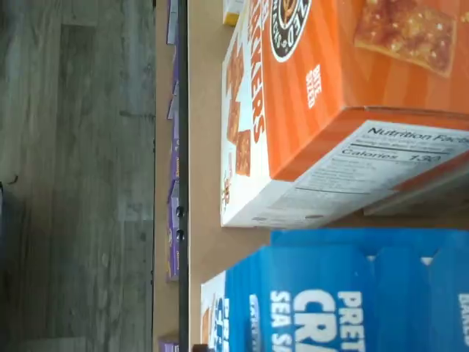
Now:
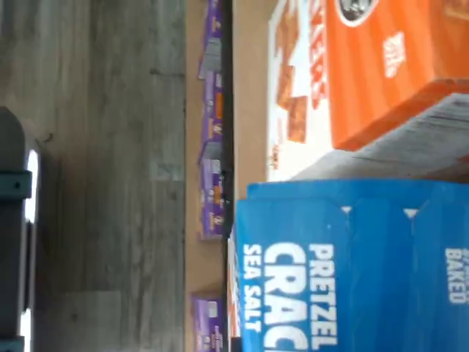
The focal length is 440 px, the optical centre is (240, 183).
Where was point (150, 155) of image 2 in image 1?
[119, 195]
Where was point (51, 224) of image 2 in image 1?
[14, 268]
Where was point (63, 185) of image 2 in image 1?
[27, 227]
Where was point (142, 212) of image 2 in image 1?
[109, 253]
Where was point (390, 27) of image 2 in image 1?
[310, 60]
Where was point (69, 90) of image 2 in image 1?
[37, 131]
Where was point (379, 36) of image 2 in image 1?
[302, 70]
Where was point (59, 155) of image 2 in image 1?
[24, 197]
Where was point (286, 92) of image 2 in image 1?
[235, 127]
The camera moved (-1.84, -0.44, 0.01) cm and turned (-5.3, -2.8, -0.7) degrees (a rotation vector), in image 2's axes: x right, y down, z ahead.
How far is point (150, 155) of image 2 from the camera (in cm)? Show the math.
In image 1: (119, 195)
Lens distortion: small
Corrected for the turn = (119, 195) rotated by (5.3, 2.8, 0.7) degrees = (142, 153)
Disparity in x = 142 - 150 = -8 px, too small to triangulate
Depth by eye ≈ 104.5 cm
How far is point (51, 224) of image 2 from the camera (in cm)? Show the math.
In image 1: (14, 268)
Lens distortion: small
Corrected for the turn = (14, 268) rotated by (5.3, 2.8, 0.7) degrees = (42, 222)
Disparity in x = 42 - 51 = -9 px, too small to triangulate
Depth by eye ≈ 97.9 cm
